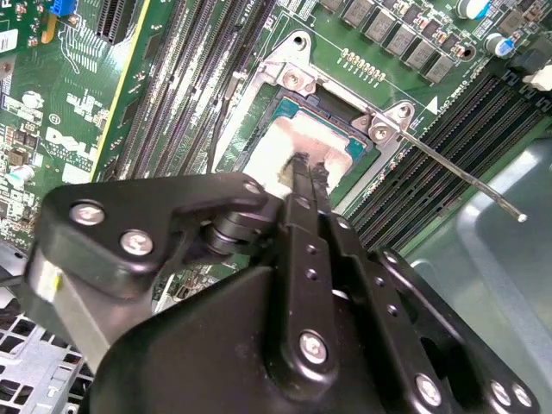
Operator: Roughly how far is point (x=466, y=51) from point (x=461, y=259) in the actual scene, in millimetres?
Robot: 98 mm
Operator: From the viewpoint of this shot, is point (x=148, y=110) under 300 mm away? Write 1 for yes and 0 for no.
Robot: 1
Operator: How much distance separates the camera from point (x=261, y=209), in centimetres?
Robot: 11.3 cm
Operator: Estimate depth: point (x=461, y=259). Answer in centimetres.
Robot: 17.2 cm
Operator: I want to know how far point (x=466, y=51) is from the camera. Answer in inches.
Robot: 5.5 in
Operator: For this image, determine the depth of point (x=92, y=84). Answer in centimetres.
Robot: 15.2 cm
